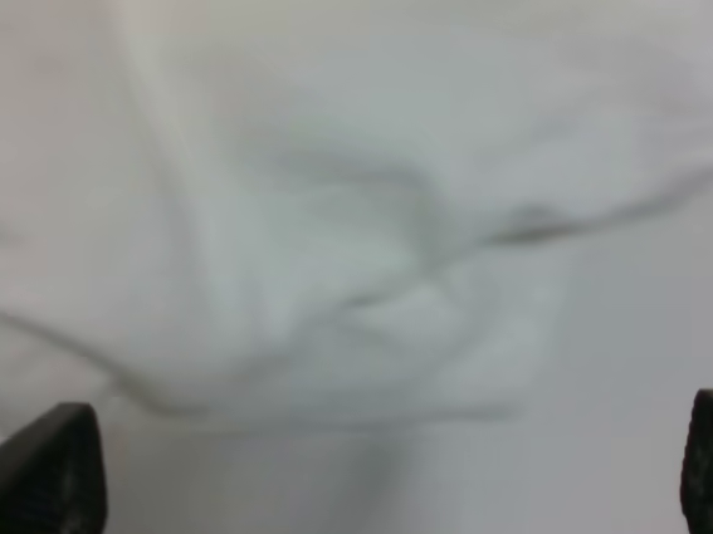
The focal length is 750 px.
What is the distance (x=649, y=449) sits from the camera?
9.63 inches

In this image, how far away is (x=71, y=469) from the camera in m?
0.106

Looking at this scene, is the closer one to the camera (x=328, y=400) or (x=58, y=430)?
(x=58, y=430)

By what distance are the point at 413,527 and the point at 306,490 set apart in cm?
3.6

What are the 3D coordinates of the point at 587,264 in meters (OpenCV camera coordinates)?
(0.063, -0.001, 0.208)

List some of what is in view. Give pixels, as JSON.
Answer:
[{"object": "rumpled shirt", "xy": [346, 206]}]

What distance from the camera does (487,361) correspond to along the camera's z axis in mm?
208

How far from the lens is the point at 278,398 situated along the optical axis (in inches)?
7.52

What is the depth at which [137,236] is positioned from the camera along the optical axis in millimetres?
177

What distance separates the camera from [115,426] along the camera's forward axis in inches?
7.20

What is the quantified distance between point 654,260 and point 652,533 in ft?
0.354

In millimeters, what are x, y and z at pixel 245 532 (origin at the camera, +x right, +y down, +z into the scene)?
(-29, 69, 199)

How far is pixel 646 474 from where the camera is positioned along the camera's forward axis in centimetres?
24.9

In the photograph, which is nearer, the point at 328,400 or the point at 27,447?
the point at 27,447

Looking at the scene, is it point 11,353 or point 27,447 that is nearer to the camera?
point 27,447

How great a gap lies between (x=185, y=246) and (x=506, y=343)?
0.300ft

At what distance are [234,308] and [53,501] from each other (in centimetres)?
8.2

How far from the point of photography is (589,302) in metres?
0.212
